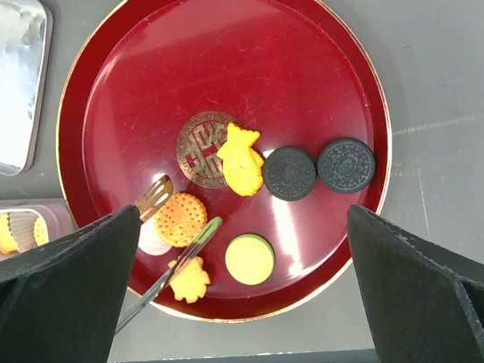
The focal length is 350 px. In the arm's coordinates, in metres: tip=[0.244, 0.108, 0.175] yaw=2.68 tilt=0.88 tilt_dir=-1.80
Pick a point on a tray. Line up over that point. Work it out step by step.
Tray: at (234, 47)
Where the gripper would land: (290, 186)
Error right in the picture ≈ -0.053 m
Error up in the picture ≈ 0.121 m
Picture right, in the arm's axes = (cos(yaw), sin(yaw)) = (cos(2.68), sin(2.68)) = (-0.895, 0.445)
Picture up, in the arm's axes = (-sin(yaw), cos(yaw)) = (-0.445, -0.895)
Move = error right × picture right + error up × picture up = -0.053 × (-0.895, 0.445) + 0.121 × (-0.445, -0.895) = (-0.006, -0.132) m
New position = tip + move = (0.244, 0.108) + (-0.006, -0.132) = (0.238, -0.024) m
Distance to move = √((-0.006)² + (-0.132)²) = 0.132 m
Lined up before the move (within 0.02 m)? 0.132 ≥ 0.02, so no
